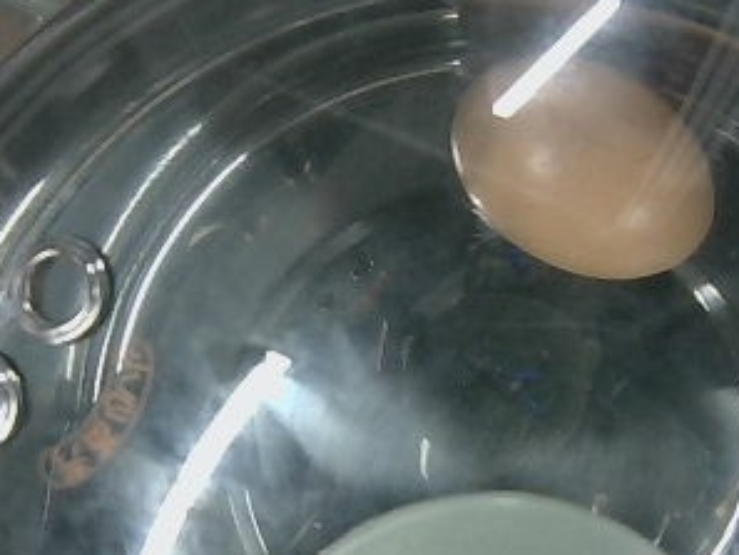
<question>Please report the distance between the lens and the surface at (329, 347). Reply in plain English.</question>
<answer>Estimated at 21.6 centimeters.</answer>
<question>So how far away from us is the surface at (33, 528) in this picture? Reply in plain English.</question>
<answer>Roughly 20.7 centimeters.</answer>
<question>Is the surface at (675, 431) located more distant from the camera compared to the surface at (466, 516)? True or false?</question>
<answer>True.</answer>
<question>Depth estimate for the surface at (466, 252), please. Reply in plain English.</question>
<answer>That's 21.9 centimeters.</answer>
